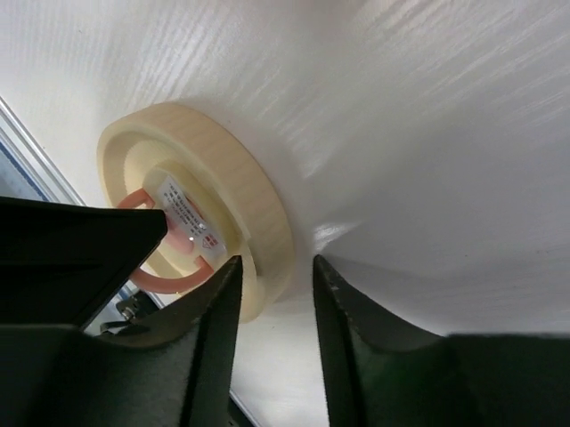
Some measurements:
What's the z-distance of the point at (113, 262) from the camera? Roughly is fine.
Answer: 14 centimetres
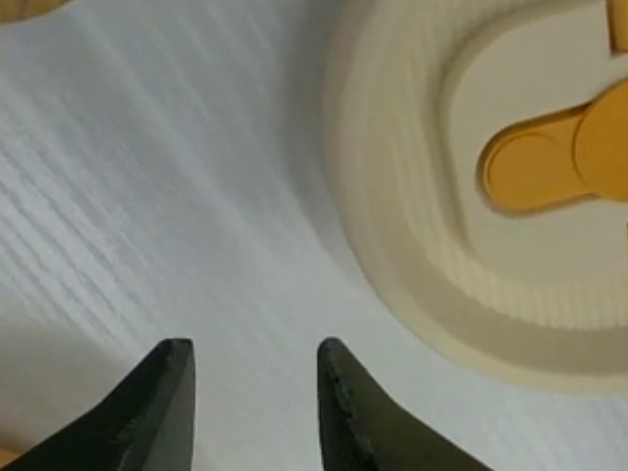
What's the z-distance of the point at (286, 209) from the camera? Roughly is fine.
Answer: 18 centimetres
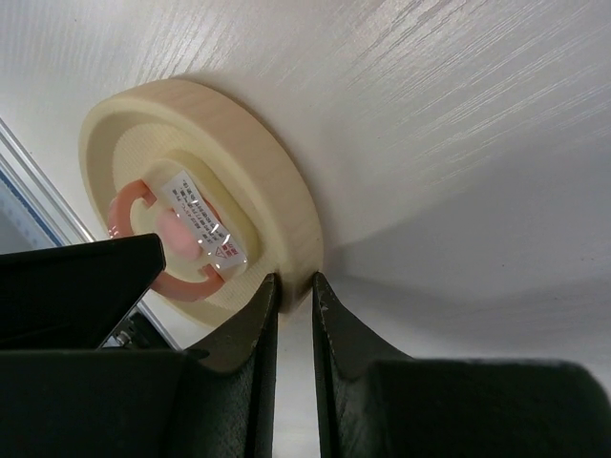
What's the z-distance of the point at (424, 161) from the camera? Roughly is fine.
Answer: 10 centimetres
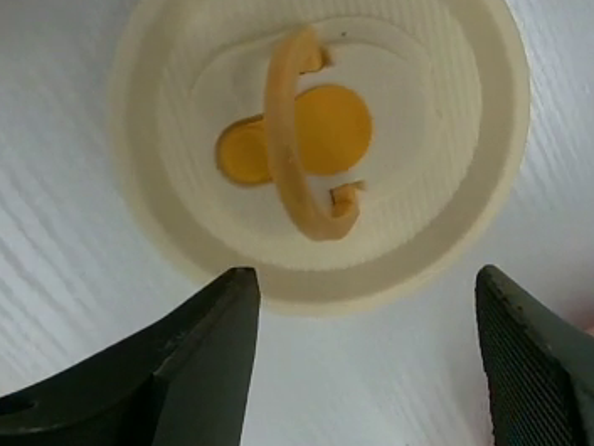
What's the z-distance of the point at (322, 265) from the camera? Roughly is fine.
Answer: 20 centimetres
